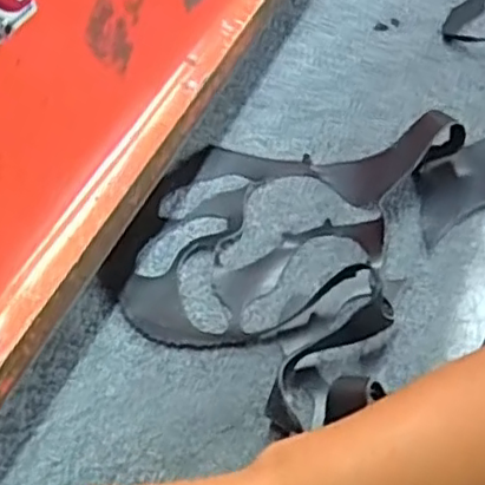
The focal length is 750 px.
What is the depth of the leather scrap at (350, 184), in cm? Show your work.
Opposite edges: (138, 331), (438, 110)
Real size ≈ 26.9 cm
Size in pixels = sqrt((438 - 138)^2 + (331 - 110)^2) = 373 px
Depth = focal length * real size / size in pixels = 750 * 26.9 / 373 = 54.1 cm
